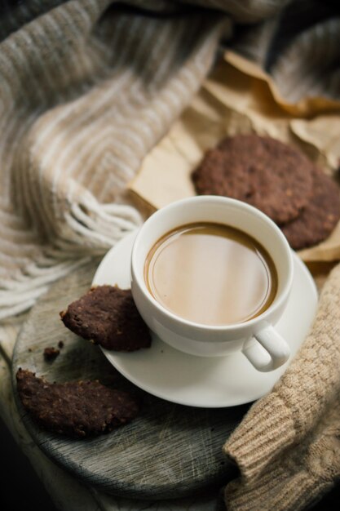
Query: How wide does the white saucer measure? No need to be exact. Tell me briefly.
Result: About 124 millimetres across.
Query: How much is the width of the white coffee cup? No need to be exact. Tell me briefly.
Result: About 100 millimetres, judging by the image.
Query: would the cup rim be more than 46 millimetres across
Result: Yes.
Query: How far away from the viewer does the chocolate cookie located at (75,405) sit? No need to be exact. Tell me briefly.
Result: 537 millimetres from the camera.
